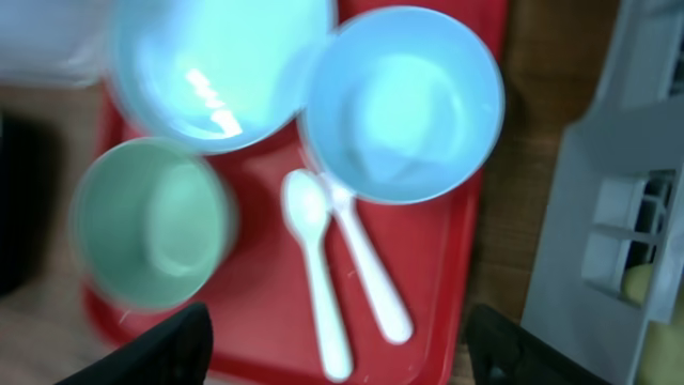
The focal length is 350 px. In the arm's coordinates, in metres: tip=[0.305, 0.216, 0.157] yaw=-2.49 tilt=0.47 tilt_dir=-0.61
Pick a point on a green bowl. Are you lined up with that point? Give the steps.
Green bowl: pixel (155, 208)
Going straight down, the gripper lands at: (372, 242)
Gap right in the picture ≈ -0.182 m
Gap up in the picture ≈ 0.024 m
Picture right, in the arm's axes = (cos(yaw), sin(yaw)) = (cos(-2.49), sin(-2.49)) = (-0.795, -0.606)
Picture up, in the arm's axes = (-sin(yaw), cos(yaw)) = (0.606, -0.795)
Move = gap right * picture right + gap up * picture up = -0.182 * (-0.795, -0.606) + 0.024 * (0.606, -0.795) = (0.159, 0.091) m
New position = tip + move = (0.305, 0.216) + (0.159, 0.091) = (0.464, 0.307) m
Distance to move = sqrt(0.159^2 + 0.091^2) = 0.183 m
Lined up (within 0.02 m)? 0.183 >= 0.02, so no
